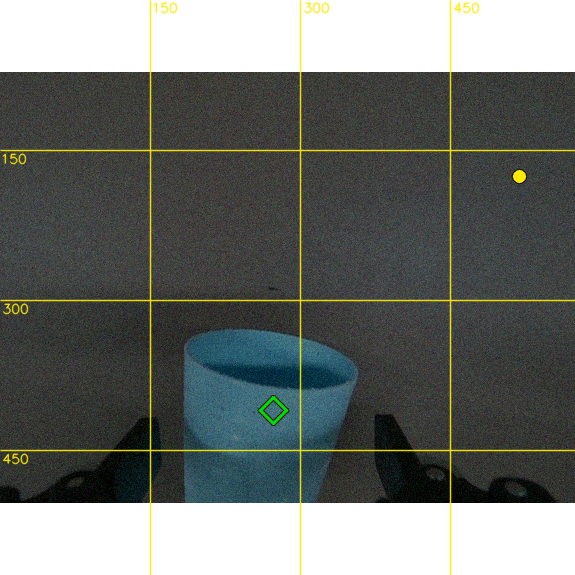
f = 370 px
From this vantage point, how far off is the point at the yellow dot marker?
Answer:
around 19.0 cm
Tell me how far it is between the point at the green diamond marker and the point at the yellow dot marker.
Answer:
around 17.5 cm
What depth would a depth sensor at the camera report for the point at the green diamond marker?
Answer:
around 12.7 cm
